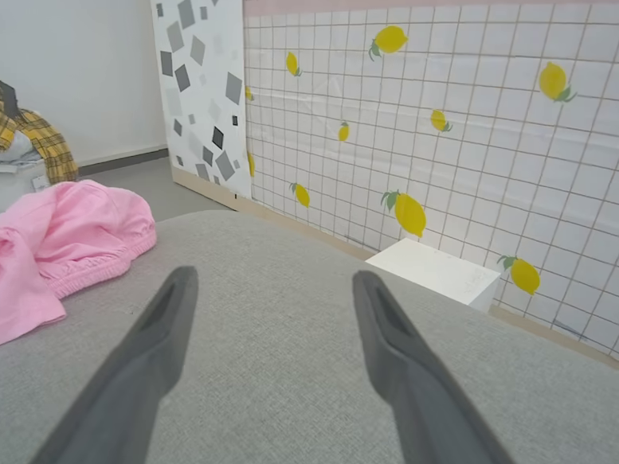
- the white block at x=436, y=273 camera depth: 81.4 centimetres
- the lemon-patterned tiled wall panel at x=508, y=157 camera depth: 74.2 centimetres
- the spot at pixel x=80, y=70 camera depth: 156.8 centimetres
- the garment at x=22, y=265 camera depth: 29.4 centimetres
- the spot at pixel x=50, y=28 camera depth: 143.7 centimetres
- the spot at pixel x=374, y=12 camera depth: 81.8 centimetres
